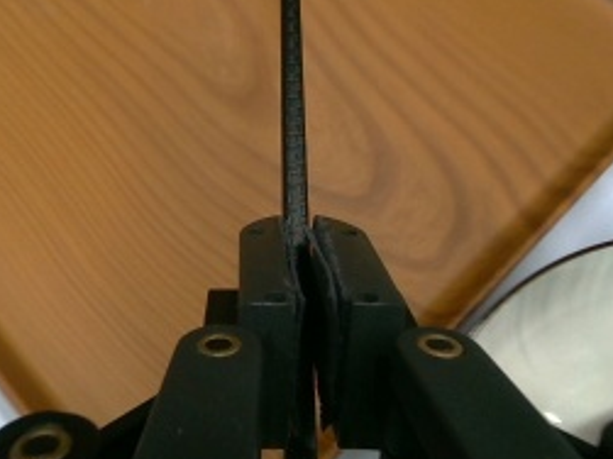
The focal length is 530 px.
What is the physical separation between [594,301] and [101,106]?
16.8 cm

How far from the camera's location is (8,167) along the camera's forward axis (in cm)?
16.5

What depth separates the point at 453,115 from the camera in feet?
0.645

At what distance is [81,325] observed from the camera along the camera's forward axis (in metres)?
0.153

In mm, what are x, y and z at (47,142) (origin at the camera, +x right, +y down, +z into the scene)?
(-87, -29, 170)

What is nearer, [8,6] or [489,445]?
[489,445]

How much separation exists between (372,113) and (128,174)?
8.7cm

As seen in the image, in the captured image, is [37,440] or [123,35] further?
[123,35]

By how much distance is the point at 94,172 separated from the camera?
170mm

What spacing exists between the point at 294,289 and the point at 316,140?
0.357 feet

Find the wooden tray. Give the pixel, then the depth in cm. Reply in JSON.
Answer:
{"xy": [37, 120], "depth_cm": 17.2}

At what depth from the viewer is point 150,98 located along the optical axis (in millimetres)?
181

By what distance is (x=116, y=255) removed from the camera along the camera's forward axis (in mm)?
162

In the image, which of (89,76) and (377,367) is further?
(89,76)

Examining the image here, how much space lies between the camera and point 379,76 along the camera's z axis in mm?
197

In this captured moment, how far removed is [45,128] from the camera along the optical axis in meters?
0.172

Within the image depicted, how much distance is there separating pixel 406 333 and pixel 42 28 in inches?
6.93

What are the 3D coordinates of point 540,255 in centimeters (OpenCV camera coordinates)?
(7.8, 0.9, 18.6)

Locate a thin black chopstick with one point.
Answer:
(294, 96)
